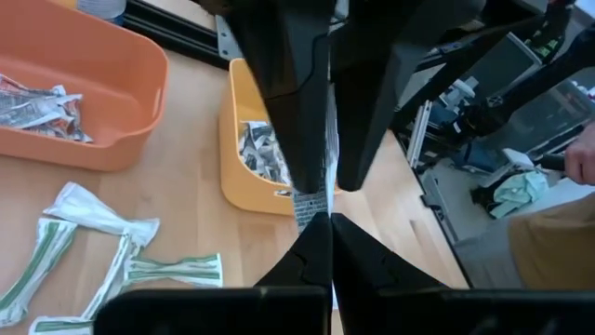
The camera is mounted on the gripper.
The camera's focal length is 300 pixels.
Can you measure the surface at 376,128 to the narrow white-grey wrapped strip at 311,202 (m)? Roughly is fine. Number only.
0.04
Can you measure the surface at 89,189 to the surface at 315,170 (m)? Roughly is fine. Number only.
0.26
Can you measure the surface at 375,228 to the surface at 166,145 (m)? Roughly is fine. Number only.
0.32
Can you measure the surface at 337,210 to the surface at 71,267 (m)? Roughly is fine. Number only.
0.32
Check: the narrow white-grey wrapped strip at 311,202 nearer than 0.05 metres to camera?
no
